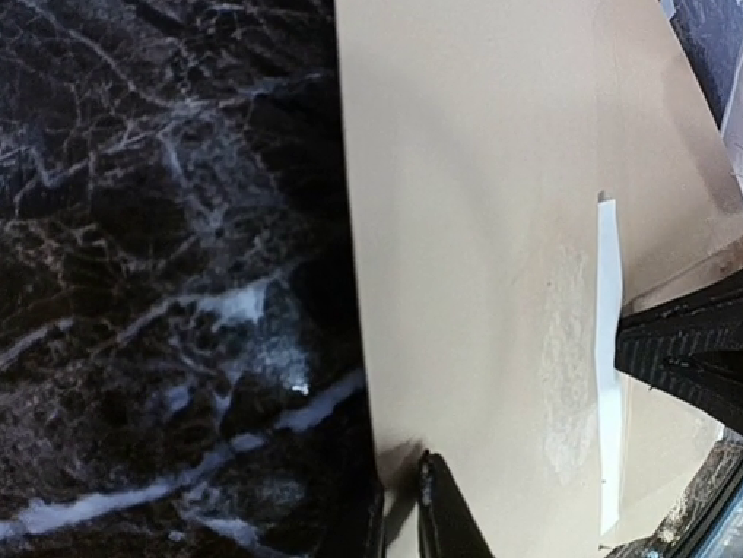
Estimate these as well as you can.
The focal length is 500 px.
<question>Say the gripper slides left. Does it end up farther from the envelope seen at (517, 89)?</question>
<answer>yep</answer>
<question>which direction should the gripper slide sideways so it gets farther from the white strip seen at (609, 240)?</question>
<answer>left</answer>
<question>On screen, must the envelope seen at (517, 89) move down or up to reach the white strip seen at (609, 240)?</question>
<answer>down</answer>
